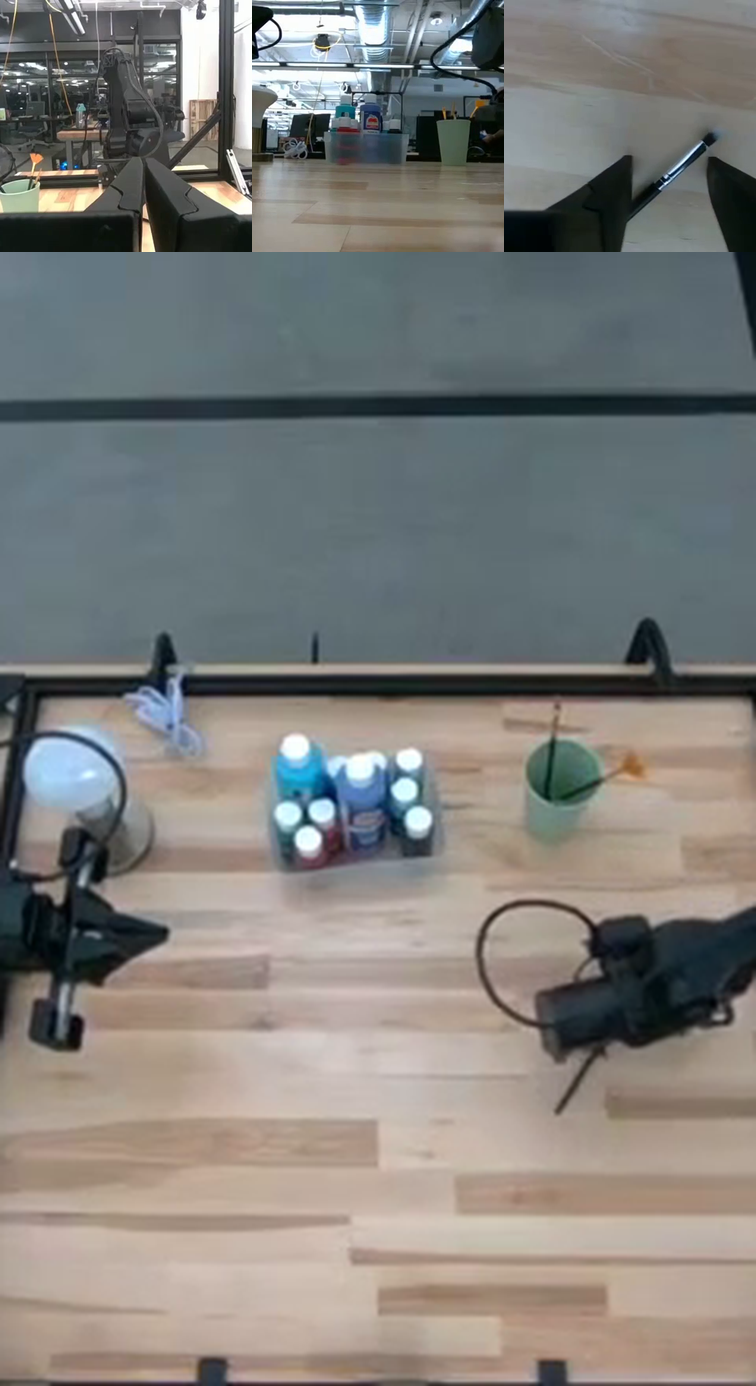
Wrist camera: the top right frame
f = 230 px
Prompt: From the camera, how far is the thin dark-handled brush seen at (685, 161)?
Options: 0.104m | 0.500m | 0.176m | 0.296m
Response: 0.104m

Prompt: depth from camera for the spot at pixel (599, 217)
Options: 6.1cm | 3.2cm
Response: 6.1cm

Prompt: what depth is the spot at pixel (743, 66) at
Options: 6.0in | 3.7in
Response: 3.7in

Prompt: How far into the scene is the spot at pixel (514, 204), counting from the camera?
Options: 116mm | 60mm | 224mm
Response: 116mm

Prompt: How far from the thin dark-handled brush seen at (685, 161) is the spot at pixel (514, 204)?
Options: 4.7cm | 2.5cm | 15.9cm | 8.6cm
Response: 8.6cm

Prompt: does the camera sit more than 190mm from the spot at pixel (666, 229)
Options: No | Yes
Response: No

